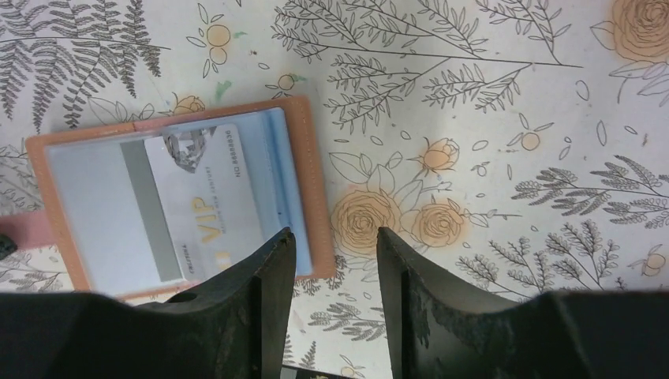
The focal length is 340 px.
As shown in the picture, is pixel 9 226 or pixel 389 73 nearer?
pixel 389 73

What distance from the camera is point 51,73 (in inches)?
7.53

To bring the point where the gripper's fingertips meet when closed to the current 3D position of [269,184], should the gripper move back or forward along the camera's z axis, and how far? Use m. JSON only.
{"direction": "forward", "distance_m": 0.035}

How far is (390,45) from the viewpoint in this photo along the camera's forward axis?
17.2 centimetres

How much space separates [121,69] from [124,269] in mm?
120

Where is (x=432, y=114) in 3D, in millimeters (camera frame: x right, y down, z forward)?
(50, -41, 178)

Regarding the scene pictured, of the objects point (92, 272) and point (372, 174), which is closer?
point (372, 174)

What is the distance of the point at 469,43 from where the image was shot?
16.8 centimetres

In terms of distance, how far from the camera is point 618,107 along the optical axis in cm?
16.9

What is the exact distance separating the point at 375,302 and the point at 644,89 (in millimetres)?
179

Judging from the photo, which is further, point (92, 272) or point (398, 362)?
point (92, 272)

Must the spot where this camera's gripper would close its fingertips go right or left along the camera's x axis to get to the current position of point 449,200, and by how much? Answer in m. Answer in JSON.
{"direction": "right", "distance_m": 0.062}

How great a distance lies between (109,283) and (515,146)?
0.258 meters

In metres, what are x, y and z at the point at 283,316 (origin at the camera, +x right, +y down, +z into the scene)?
(-0.018, 0.042, 0.116)

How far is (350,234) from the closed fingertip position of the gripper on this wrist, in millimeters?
50

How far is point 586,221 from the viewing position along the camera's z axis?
185mm

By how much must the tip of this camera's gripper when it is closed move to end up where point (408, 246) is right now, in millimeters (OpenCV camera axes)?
(25, 0, -30)

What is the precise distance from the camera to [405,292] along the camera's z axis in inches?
3.36

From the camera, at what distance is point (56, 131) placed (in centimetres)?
19.9

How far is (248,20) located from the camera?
0.575 ft

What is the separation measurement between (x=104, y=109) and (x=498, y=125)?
21.9 centimetres

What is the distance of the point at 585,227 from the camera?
185mm

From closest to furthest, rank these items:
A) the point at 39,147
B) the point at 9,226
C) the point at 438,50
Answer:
1. the point at 438,50
2. the point at 39,147
3. the point at 9,226

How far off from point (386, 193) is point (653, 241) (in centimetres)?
14.7

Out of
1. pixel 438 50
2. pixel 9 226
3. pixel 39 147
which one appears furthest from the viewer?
pixel 9 226

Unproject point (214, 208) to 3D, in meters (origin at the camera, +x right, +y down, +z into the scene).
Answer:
(-0.070, 0.008, 0.193)

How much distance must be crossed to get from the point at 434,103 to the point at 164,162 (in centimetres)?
15.2
